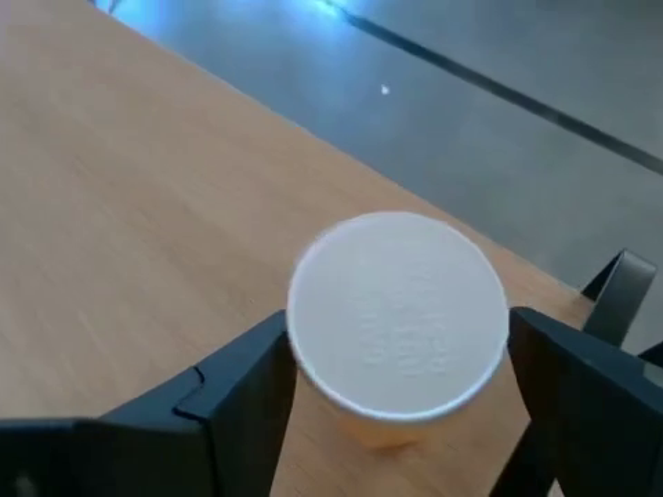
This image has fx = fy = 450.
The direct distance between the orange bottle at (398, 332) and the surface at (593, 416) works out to 1.4 in.
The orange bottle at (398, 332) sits 3.3 in from the camera.
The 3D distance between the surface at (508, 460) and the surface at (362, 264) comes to 3.6 in.
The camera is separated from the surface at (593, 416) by 2.8 in.
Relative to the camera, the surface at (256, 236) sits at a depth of 7.0 in.
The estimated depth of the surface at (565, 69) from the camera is 61.8 in.
